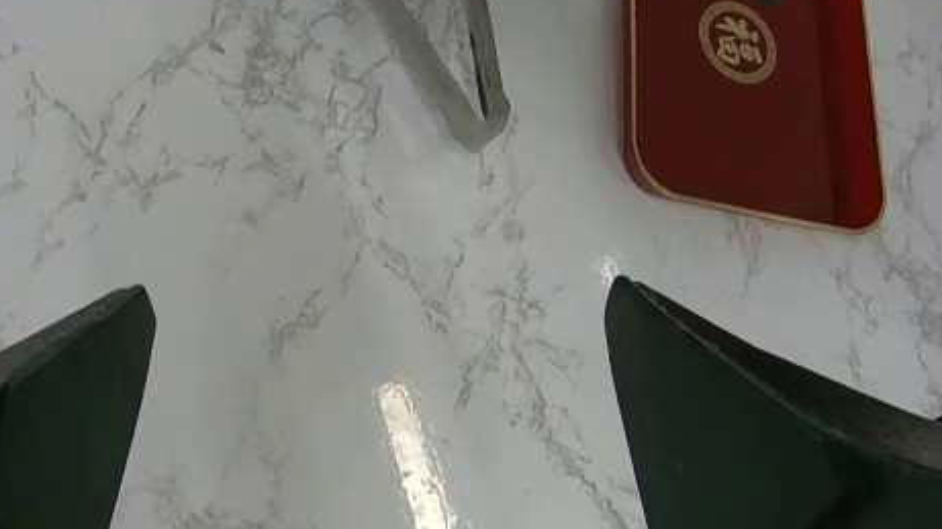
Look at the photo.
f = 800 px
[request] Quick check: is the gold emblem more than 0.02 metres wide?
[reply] Yes.
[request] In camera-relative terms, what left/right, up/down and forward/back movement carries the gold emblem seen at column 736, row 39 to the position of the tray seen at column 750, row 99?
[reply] 0.004 metres to the right / 0.038 metres down / 0.010 metres back.
